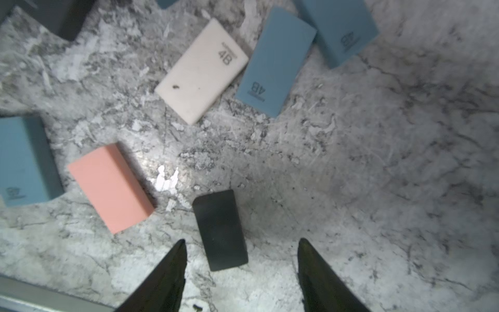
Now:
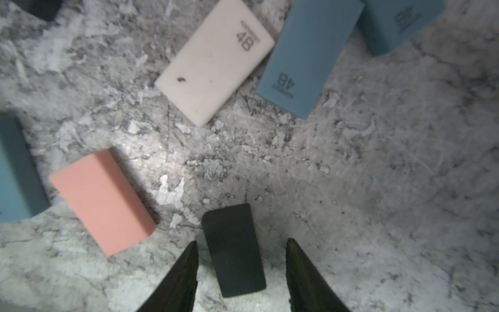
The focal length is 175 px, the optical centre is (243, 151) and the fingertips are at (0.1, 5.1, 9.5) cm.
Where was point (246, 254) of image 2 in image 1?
[231, 233]
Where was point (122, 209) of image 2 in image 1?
[126, 193]
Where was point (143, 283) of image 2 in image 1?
[142, 261]
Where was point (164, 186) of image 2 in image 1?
[162, 175]
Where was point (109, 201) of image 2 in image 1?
[115, 186]
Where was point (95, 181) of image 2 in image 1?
[104, 169]
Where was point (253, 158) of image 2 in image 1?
[235, 151]
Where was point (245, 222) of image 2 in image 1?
[230, 206]
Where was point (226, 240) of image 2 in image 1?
[214, 222]
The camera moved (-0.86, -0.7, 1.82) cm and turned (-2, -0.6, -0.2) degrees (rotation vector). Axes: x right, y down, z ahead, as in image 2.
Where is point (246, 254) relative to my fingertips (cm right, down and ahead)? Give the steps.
Match in image 1: (231, 233)
Lens distortion: small
Without the rotation = (231, 233) rotated by (2, 0.6, 0.2) degrees = (233, 226)
Shift in y = 226 - 254 = -28 px
Pixels from centre = 226 - 151 = 75 px
Depth = (focal length × move down - pixels from centre × move ahead) / shift = (175 × (-0.7) - 75 × 1.82) / (-28) = (-122.5 - 136.5) / (-28) = -259 / (-28) = 9.2 cm
Right of the camera ≈ 0.2 cm
Down from the camera ≈ 5.0 cm
From the fingertips = (right, down, depth) - fingertips = (0.2, 5.0, 9.2) - (0.1, 5.1, 9.5) = (0.1, -0.1, -0.3) cm
Between the fingers? yes
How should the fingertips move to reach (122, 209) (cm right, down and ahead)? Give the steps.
Match in image 1: (126, 193)
Lens distortion: small
Without the rotation = (126, 193) rotated by (2, 0.6, 0.2) degrees = (129, 186)
Shift in y = 186 - 209 = -23 px
Pixels from centre = 186 - 151 = 35 px
Depth = (focal length × move down - pixels from centre × move ahead) / shift = (175 × (-0.7) - 35 × 1.82) / (-23) = (-122.5 - 63.7) / (-23) = -186.2 / (-23) = 8.1 cm
Right of the camera ≈ -5.6 cm
Down from the camera ≈ 2.5 cm
From the fingertips = (right, down, depth) - fingertips = (-5.6, 2.5, 8.1) - (0.1, 5.1, 9.5) = (-5.7, -2.6, -1.4) cm
Between the fingers? no
